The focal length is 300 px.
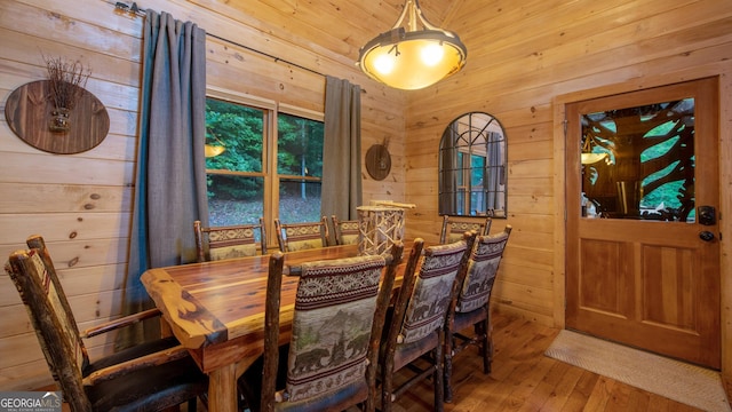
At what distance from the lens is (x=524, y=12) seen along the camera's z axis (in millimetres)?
2980

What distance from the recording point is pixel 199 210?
2.35 meters

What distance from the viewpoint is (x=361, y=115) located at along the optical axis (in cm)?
367

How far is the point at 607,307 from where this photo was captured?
2.53 meters

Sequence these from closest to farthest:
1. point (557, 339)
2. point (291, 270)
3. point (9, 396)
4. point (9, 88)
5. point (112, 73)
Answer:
point (291, 270) → point (9, 396) → point (9, 88) → point (112, 73) → point (557, 339)

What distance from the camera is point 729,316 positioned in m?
2.02

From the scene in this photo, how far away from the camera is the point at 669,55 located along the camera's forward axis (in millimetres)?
2240

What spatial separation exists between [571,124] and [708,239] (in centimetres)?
126

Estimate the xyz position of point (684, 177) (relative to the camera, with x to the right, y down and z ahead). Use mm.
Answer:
(2351, -207, 2221)

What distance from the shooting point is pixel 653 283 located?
2.32 meters

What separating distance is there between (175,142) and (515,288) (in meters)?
3.30

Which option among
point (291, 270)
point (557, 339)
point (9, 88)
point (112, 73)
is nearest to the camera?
point (291, 270)

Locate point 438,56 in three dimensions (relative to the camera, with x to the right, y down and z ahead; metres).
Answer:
(0.42, -0.86, 1.72)

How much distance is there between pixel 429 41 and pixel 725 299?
2.62m

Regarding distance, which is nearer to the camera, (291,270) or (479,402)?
(291,270)

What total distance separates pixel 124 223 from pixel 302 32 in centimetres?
235

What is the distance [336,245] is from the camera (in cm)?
271

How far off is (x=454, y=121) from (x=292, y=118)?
1870 millimetres

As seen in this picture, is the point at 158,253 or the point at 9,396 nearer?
the point at 9,396

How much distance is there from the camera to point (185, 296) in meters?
1.28

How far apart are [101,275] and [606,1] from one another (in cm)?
444

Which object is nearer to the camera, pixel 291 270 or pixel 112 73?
pixel 291 270

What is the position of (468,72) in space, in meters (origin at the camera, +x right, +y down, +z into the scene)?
(1.16, -1.50, 3.39)
